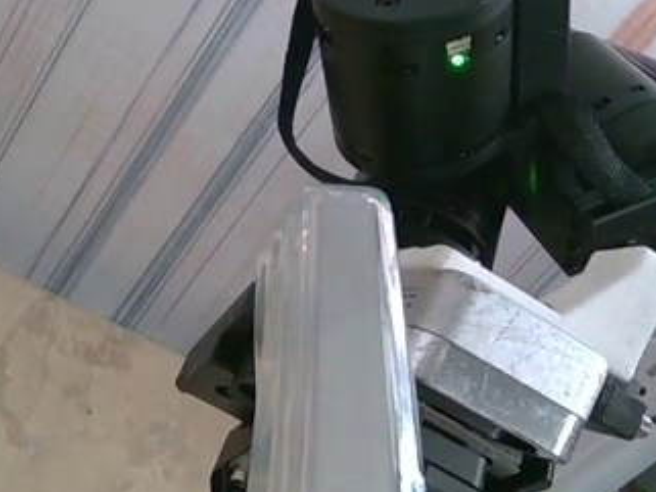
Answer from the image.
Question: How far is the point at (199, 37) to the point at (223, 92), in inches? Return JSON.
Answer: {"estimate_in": 2.1}

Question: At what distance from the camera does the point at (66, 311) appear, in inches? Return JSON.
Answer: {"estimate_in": 27.6}

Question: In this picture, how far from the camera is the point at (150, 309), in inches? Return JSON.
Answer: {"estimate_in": 31.7}

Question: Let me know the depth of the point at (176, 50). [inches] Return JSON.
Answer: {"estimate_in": 26.6}

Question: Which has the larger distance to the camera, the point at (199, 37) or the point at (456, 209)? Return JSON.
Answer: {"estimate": "point at (199, 37)"}

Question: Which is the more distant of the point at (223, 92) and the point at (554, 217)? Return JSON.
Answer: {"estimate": "point at (223, 92)"}

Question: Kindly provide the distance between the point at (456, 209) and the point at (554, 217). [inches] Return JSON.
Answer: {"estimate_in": 1.4}

